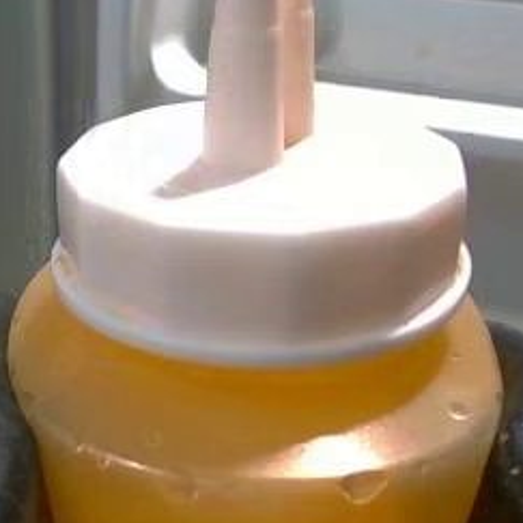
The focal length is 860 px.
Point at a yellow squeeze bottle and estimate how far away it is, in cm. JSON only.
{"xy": [257, 371], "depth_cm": 6.3}
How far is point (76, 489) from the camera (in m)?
0.068
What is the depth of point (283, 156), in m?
0.066
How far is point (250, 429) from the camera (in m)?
0.062
